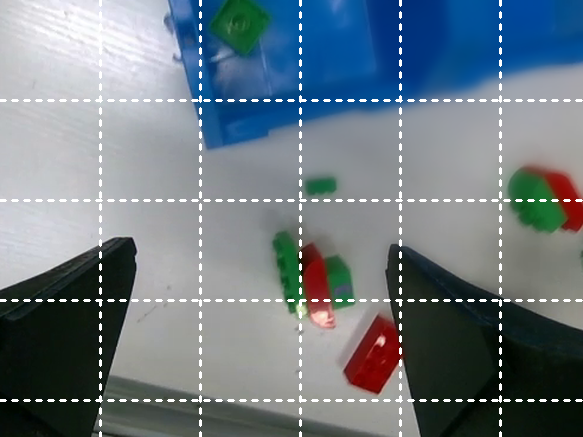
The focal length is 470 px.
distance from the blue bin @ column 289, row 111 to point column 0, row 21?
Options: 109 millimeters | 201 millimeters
201 millimeters
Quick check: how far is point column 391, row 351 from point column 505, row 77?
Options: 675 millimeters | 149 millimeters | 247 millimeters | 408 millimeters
247 millimeters
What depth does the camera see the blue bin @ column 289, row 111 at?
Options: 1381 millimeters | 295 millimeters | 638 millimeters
295 millimeters
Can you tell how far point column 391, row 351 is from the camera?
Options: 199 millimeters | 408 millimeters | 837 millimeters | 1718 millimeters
408 millimeters
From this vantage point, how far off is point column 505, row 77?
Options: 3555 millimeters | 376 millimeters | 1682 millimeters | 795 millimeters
376 millimeters
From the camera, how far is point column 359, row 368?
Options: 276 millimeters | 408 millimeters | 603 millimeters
408 millimeters
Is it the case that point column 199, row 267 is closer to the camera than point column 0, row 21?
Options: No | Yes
No
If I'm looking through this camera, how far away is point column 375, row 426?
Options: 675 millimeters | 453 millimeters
453 millimeters
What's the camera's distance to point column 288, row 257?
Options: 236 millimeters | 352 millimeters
352 millimeters
